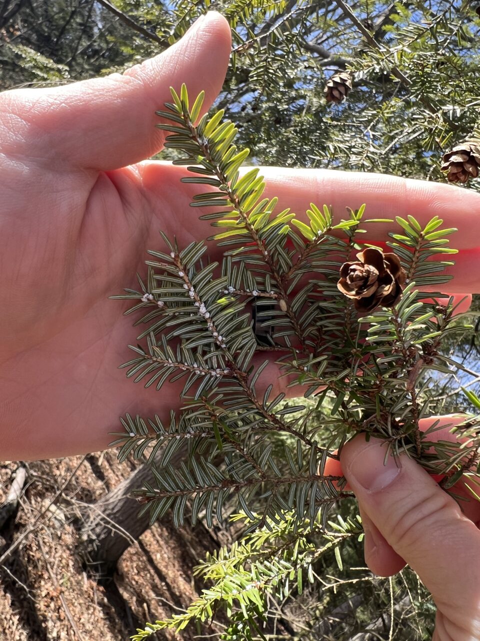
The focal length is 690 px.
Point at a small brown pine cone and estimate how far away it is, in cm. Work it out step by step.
Location: (372, 279)
Edges: (338, 287), (404, 272)
Apparent span = sqrt((404 - 338)^2 + (287 - 272)^2) = 68 px
Real span ≈ 1.8 cm
Distance = focal length * real span / apparent span = 690 * 1.8 / 68 = 18.3 cm
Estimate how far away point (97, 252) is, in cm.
23.3
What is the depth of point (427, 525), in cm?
20.9
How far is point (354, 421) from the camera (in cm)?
20.9
